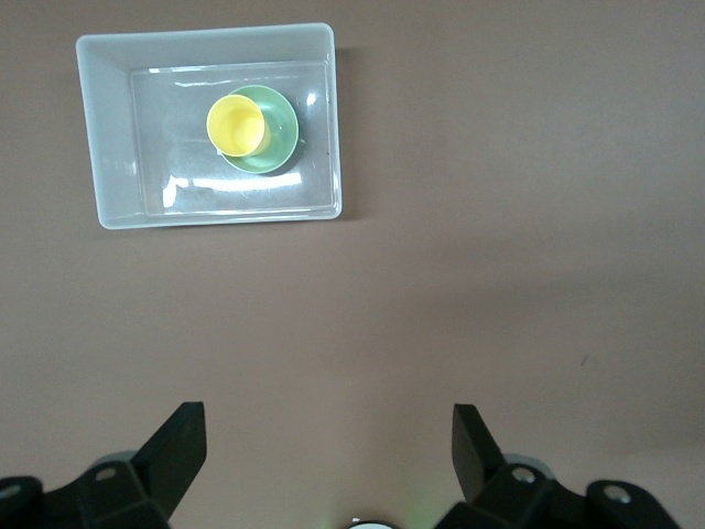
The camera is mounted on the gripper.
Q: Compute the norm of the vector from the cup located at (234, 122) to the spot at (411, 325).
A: 396 mm
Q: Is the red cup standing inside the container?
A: The cup is yellow, not red.
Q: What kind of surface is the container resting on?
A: It is resting on a plain, smooth, brownish-grey surface.
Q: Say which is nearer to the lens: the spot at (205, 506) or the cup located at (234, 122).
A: the cup located at (234, 122)
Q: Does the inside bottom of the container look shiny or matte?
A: It looks shiny, with bright light reflections on it.
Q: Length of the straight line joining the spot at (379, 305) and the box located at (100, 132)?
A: 460 mm
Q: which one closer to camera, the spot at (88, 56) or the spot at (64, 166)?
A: the spot at (88, 56)
